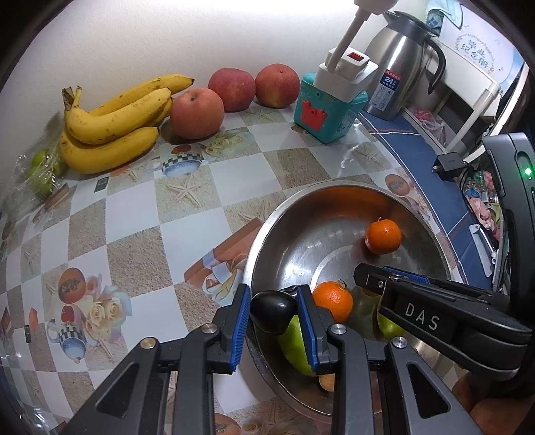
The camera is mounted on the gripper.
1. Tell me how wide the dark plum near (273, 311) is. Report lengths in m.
~0.026 meters
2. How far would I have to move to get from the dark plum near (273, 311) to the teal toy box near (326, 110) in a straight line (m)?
~0.242 meters
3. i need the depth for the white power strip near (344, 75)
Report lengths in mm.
~157 millimeters
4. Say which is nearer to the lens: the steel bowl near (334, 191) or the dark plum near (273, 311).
the dark plum
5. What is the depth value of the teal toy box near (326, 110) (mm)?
~222 millimeters
